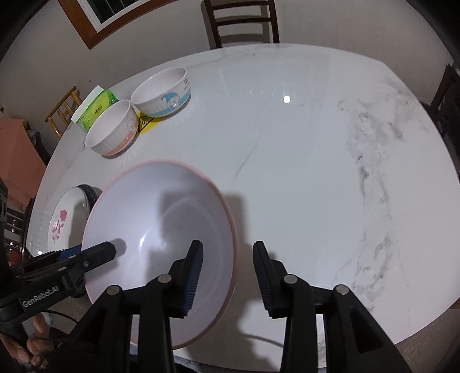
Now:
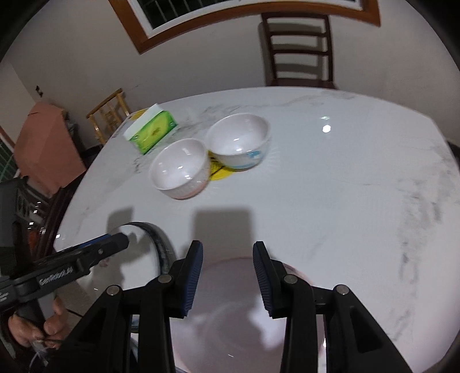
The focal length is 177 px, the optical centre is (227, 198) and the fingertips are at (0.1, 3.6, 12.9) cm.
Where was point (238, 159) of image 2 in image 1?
[156, 104]
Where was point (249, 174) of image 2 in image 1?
[172, 119]
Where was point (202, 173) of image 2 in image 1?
[125, 123]
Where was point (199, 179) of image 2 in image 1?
[125, 131]
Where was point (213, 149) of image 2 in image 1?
[135, 102]
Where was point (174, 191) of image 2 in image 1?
[102, 145]
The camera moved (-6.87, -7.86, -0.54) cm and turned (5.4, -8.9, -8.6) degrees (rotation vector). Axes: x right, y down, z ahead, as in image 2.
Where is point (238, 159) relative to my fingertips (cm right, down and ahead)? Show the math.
Same point in image 1: (156, 104)
Lens distortion: too large to triangulate
Depth ≈ 26.7 cm
Right of the camera = (x - centre x) * depth / focal length = (238 - 227) * 26.7 / 177 = 1.7 cm
Down from the camera = (y - centre y) * depth / focal length = (159 - 198) * 26.7 / 177 = -5.9 cm
From the fingertips = (right, down, depth) - fingertips = (1.7, -5.9, 26.7) - (0.1, 3.6, 12.9) = (1.6, -9.5, 13.8) cm
Between the fingers? no
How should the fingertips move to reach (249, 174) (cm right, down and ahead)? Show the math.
Same point in image 1: (172, 119)
Lens distortion: too large to triangulate
Depth ≈ 30.6 cm
Right of the camera ≈ 4.0 cm
Down from the camera ≈ -4.1 cm
From the fingertips = (right, down, depth) - fingertips = (4.0, -4.1, 30.6) - (0.1, 3.6, 12.9) = (3.9, -7.7, 17.7) cm
Between the fingers? no
